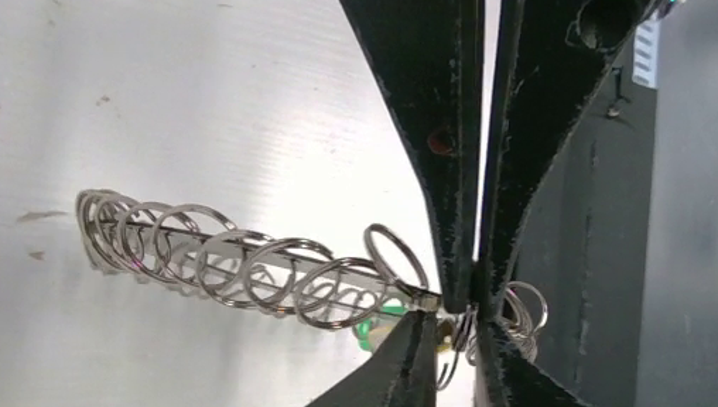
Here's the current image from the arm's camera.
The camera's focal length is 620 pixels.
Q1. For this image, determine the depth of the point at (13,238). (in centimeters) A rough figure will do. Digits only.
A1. 27

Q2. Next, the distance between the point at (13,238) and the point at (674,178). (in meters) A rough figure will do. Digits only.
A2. 0.44

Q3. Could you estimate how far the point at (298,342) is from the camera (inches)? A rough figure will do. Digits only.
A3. 13

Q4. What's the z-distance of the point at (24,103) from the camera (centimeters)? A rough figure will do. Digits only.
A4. 28

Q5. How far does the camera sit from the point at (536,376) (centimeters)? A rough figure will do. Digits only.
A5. 9

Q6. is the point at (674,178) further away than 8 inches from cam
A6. Yes

